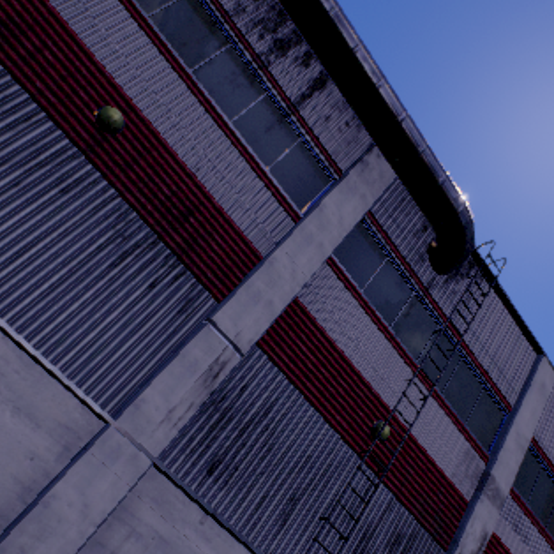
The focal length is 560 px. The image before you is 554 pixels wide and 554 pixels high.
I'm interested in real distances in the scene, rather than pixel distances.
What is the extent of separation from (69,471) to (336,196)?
789cm

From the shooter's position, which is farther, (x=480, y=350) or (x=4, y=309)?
(x=480, y=350)

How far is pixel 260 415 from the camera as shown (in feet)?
35.1

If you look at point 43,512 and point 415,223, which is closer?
point 43,512

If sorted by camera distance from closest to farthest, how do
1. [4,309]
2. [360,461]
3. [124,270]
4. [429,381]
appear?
[4,309], [124,270], [360,461], [429,381]

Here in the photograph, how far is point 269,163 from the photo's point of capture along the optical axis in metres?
12.7

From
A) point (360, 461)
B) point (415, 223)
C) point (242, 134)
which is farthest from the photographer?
point (415, 223)

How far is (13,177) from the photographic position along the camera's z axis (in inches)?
378

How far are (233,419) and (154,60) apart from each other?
6.83 m

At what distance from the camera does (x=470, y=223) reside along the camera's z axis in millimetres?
13630

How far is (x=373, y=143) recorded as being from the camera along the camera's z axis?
14.3 m

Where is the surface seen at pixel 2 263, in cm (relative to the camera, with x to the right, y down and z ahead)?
(-406, -11, 913)

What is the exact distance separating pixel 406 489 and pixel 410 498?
0.23 meters

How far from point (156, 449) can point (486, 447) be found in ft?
30.4

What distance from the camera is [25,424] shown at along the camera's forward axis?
8.60 meters

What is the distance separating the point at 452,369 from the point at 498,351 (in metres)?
1.98

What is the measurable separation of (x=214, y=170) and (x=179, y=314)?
3056mm

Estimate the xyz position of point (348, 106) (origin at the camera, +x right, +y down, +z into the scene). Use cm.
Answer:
(180, -397, 1431)

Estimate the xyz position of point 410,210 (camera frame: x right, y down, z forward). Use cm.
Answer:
(346, -162, 1464)

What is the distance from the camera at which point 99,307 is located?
9698 mm

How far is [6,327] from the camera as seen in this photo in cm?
863

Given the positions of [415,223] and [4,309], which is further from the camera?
[415,223]

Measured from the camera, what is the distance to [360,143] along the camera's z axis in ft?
46.7
